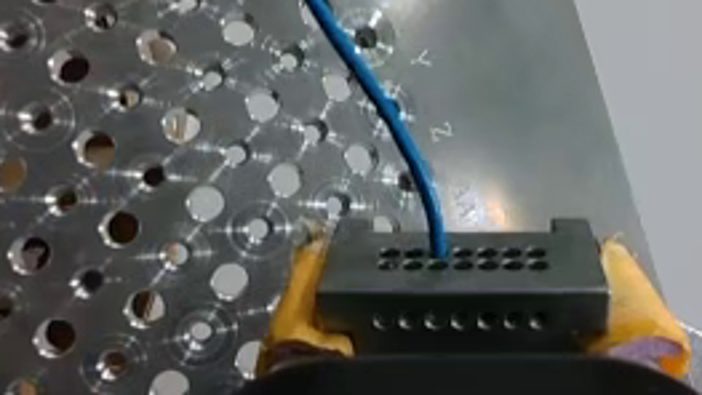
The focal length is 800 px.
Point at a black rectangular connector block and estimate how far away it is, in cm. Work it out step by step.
Pixel: (511, 297)
Edges: (321, 286), (607, 286)
Size in pixels = 607 - 321 = 286 px
True size ≈ 3.8 cm
Distance from the camera = focal length * true size / size in pixels = 800 * 3.8 / 286 = 10.6 cm
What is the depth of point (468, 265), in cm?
11.4
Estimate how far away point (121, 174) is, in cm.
19.1
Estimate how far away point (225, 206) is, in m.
0.197
